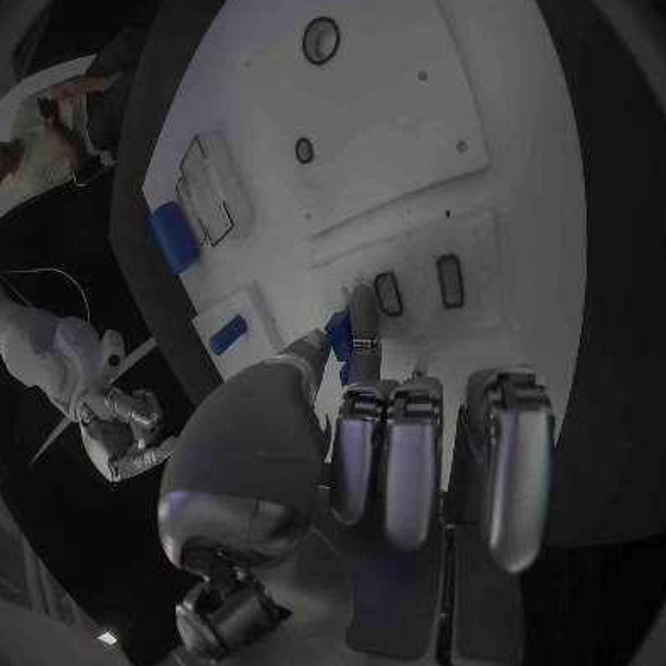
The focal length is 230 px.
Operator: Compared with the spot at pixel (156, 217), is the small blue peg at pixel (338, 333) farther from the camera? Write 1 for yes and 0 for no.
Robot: 0
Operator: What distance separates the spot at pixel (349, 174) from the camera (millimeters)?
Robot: Approximately 113 mm
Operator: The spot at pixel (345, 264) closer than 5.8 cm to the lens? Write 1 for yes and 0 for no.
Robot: 0
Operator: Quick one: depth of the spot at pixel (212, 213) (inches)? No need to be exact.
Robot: Approximately 6 in
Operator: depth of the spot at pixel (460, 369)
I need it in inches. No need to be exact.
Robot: Approximately 5 in
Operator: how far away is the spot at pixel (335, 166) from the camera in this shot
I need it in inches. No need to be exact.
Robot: Approximately 4 in
